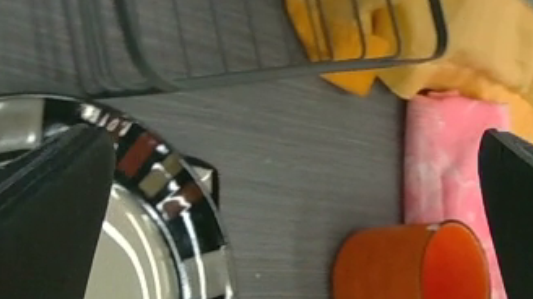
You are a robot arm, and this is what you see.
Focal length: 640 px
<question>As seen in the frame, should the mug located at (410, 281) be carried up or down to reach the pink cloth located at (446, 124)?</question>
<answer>Up</answer>
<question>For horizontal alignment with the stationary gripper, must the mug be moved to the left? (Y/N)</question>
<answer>Y</answer>
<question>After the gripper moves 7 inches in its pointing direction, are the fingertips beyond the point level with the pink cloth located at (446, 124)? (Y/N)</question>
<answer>N</answer>
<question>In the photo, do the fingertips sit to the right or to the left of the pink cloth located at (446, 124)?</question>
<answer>Left</answer>
